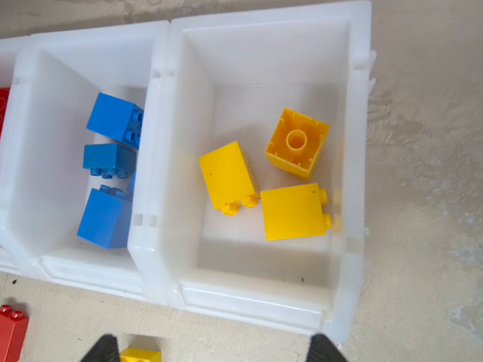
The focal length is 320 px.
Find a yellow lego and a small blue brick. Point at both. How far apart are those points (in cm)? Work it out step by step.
Yellow lego: at (294, 148), depth ≈ 21.8 cm
Small blue brick: at (117, 117), depth ≈ 26.4 cm
Offset across the image ≈ 13.9 cm
Depth offset = 26.4 − 21.8 = 4.6 cm
Total distance = √(offset across the image² + depth offset²) = √(13.9² + 4.6²) = 14.6 cm
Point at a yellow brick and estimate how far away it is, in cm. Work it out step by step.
Position in the image: (294, 214)
Edges: (263, 216), (321, 208)
Apparent size = √((321 − 263)² + (216 − 208)²) = 59 px
Physical size ≈ 3.8 cm
Distance from the camera = focal length × physical size / apparent size = 320 × 3.8 / 59 = 20.6 cm
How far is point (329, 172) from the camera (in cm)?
23.4
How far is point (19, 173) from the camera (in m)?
0.232
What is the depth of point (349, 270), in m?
0.155
